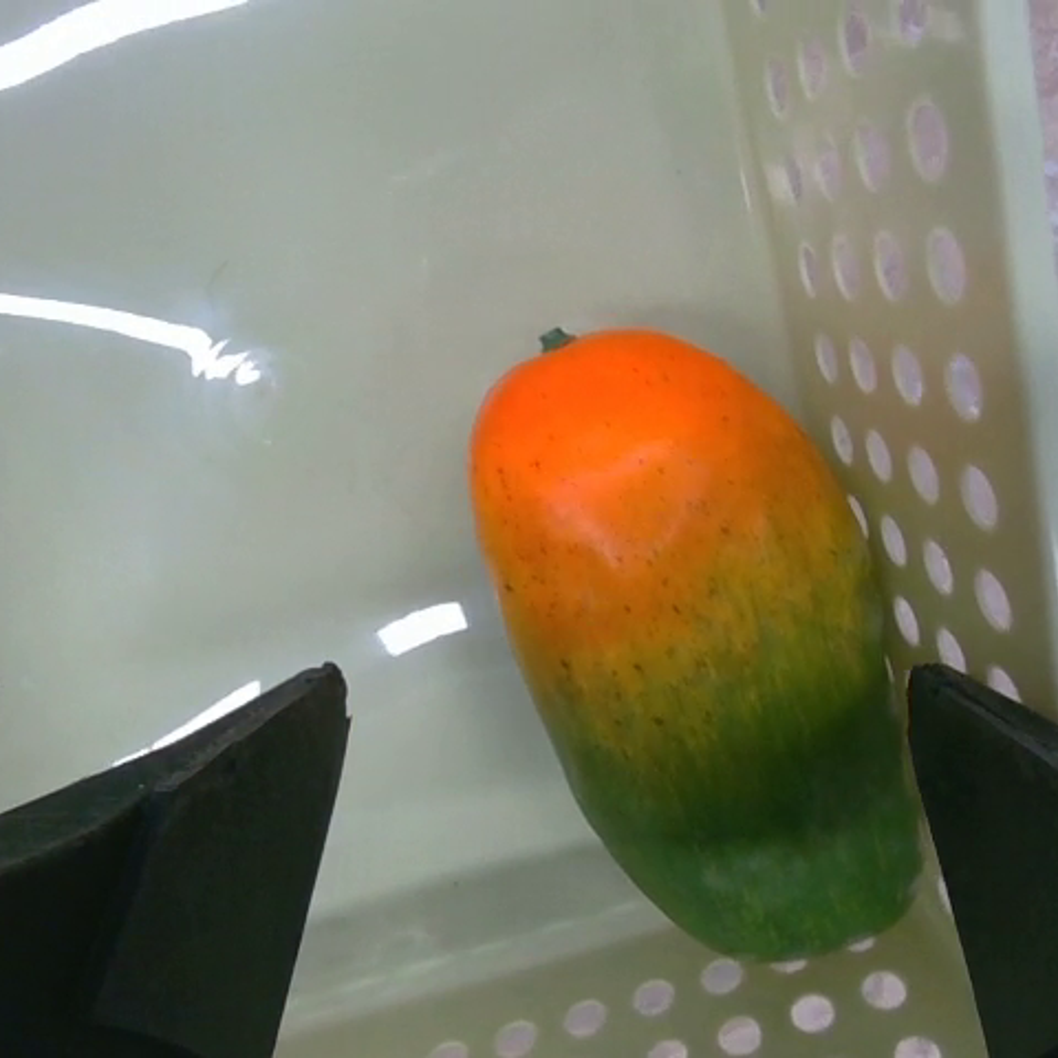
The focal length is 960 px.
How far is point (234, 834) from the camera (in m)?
0.108
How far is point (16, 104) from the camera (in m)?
0.158
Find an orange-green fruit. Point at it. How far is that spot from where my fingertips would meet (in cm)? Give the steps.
Where the fingertips would meet: pixel (627, 711), depth ≈ 14.8 cm
Orange-green fruit: pixel (671, 534), depth ≈ 13.7 cm
Forward = object depth − fingertip depth = 13.7 − 14.8 = -1.1 cm
Right of the fingertips ≈ 0.6 cm
Down from the fingertips ≈ -2.7 cm
Distance = √(forward² + right² + down²) = √((-1.1)² + 0.6² + (-2.7)²) = 3.0 cm
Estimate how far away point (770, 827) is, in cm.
14.8
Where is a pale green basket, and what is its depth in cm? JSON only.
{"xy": [137, 258], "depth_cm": 16.7}
